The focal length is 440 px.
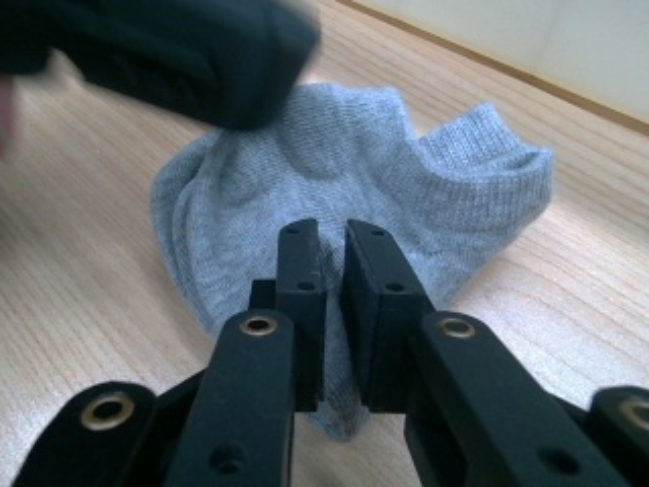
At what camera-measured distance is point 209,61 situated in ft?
0.255

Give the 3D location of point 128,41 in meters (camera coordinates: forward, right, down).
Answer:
(0.070, -0.032, -0.033)

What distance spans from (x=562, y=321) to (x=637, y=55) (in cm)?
8.1

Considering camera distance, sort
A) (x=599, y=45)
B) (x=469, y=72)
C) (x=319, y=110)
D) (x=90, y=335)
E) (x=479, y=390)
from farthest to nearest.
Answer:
(x=469, y=72), (x=599, y=45), (x=90, y=335), (x=319, y=110), (x=479, y=390)

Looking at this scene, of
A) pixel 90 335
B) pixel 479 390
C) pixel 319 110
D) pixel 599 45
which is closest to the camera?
pixel 479 390

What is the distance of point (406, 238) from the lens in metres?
0.101

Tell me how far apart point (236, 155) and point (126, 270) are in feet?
0.176

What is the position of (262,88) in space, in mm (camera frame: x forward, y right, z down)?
(85, -12, -30)

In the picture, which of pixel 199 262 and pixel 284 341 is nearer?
pixel 284 341

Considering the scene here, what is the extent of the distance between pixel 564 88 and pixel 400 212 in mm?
97

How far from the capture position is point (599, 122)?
0.153 metres

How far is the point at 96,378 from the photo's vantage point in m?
0.109

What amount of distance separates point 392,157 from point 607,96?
0.099 meters

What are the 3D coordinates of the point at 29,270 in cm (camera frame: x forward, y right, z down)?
(12.5, -8.8, 0.8)

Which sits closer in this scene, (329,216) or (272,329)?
(272,329)

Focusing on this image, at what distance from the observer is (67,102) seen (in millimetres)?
164

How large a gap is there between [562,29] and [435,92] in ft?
0.137

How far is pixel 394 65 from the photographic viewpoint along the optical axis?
0.560 feet

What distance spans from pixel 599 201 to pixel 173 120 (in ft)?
0.466

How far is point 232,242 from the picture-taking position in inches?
3.91

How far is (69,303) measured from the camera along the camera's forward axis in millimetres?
119

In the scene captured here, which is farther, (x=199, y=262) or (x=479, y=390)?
(x=199, y=262)

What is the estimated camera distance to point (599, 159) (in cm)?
14.5
